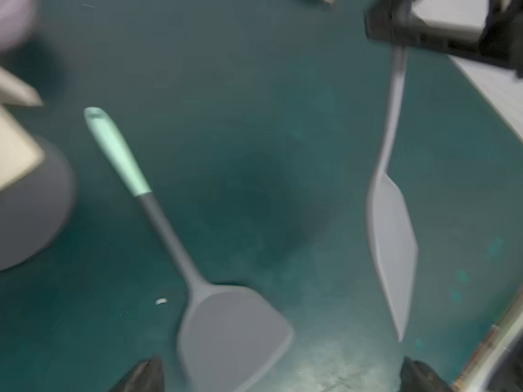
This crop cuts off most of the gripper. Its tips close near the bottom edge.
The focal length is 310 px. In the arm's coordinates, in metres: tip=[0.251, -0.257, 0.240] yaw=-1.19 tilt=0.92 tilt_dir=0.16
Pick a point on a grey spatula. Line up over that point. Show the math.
Grey spatula: at (235, 335)
Where the gripper would land: (216, 361)
Error right in the image ≈ 0.016 m
Error up in the image ≈ 0.021 m
Image right, in the arm's axes = (cos(yaw), sin(yaw)) = (cos(-1.19), sin(-1.19)) = (0.372, -0.928)
Image up, in the arm's axes = (-sin(yaw), cos(yaw)) = (0.928, 0.372)
Move = error right · image right + error up · image up = 0.016 · (0.372, -0.928) + 0.021 · (0.928, 0.372) = (0.025, -0.007) m
New position = tip + move = (0.251, -0.257) + (0.025, -0.007) = (0.276, -0.264) m
Distance to move = √(0.025² + (-0.007)²) = 0.026 m
Lined up before the move (within 0.02 m)? 0.026 ≥ 0.02, so no
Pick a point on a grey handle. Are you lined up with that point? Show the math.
Grey handle: at (195, 281)
Where the gripper would land: (216, 361)
Error right in the image ≈ -0.024 m
Error up in the image ≈ 0.068 m
Image right, in the arm's axes = (cos(yaw), sin(yaw)) = (cos(-1.19), sin(-1.19)) = (0.372, -0.928)
Image up, in the arm's axes = (-sin(yaw), cos(yaw)) = (0.928, 0.372)
Move = error right · image right + error up · image up = -0.024 · (0.372, -0.928) + 0.068 · (0.928, 0.372) = (0.054, 0.048) m
New position = tip + move = (0.251, -0.257) + (0.054, 0.048) = (0.305, -0.209) m
Distance to move = √(0.054² + 0.048²) = 0.072 m
Lined up (within 0.02 m)? 0.072 ≥ 0.02, so no
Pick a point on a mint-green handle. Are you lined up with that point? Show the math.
Mint-green handle: at (103, 128)
Where the gripper would land: (216, 361)
Error right in the image ≈ -0.138 m
Error up in the image ≈ 0.216 m
Image right, in the arm's axes = (cos(yaw), sin(yaw)) = (cos(-1.19), sin(-1.19)) = (0.372, -0.928)
Image up, in the arm's axes = (-sin(yaw), cos(yaw)) = (0.928, 0.372)
Move = error right · image right + error up · image up = -0.138 · (0.372, -0.928) + 0.216 · (0.928, 0.372) = (0.149, 0.208) m
New position = tip + move = (0.251, -0.257) + (0.149, 0.208) = (0.400, -0.049) m
Distance to move = √(0.149² + 0.208²) = 0.256 m
Lined up (within 0.02 m)? 0.256 ≥ 0.02, so no
